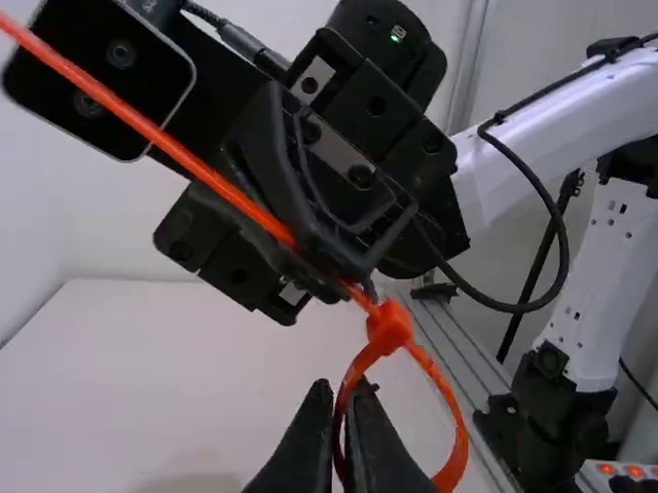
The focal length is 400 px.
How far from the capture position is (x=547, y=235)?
79.5 cm

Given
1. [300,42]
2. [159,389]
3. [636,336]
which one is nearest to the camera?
[159,389]

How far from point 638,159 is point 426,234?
226mm

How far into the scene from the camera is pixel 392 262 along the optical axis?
240mm

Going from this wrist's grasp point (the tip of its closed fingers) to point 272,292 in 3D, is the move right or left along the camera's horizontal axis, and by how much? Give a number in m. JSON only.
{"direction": "left", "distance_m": 0.027}

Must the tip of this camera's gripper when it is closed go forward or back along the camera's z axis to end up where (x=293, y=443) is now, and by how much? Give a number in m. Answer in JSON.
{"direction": "back", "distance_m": 0.032}

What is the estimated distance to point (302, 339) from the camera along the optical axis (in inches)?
28.97

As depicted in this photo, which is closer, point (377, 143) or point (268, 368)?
point (377, 143)

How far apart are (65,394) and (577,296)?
64.3cm

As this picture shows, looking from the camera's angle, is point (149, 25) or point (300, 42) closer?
point (149, 25)

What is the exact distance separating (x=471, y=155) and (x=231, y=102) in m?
0.166

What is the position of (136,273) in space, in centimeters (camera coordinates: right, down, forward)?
(-43.6, 5.0, 86.3)

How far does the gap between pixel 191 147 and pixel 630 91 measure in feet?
0.943

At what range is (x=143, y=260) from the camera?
854mm

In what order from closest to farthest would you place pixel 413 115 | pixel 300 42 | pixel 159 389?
pixel 413 115 → pixel 159 389 → pixel 300 42

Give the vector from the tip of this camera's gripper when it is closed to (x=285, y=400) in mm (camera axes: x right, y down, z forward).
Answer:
(-77, 185, 492)

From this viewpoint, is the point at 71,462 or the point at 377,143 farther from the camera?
the point at 71,462

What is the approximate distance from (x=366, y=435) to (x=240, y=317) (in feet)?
2.449

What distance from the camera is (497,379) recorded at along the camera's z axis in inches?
25.16

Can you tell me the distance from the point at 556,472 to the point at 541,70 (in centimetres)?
74.1

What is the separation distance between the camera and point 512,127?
26.4 cm

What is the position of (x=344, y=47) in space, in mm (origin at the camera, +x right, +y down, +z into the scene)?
(3, -73, 143)

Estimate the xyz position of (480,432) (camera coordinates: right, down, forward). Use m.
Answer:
(0.190, 0.243, 0.529)

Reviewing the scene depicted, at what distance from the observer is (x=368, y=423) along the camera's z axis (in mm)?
69

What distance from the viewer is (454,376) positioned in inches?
25.22

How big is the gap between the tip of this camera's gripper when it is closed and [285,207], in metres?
0.046

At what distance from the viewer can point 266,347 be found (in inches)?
27.50
